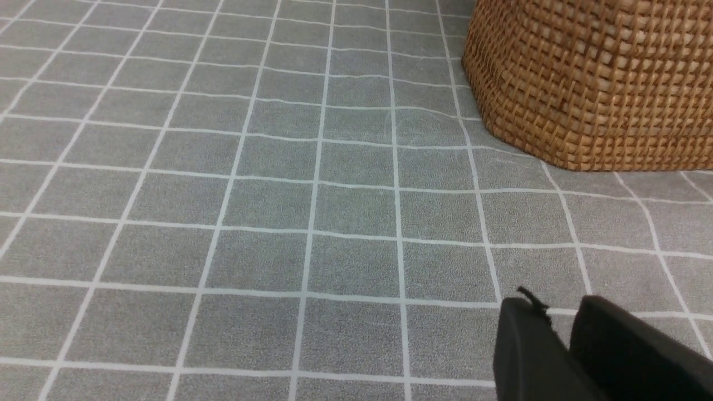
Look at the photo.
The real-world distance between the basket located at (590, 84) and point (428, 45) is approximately 164 millimeters.
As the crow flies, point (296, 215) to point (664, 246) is 202 millimeters.
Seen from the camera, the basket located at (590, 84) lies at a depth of 281 millimeters.
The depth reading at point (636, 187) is 311 millimeters.
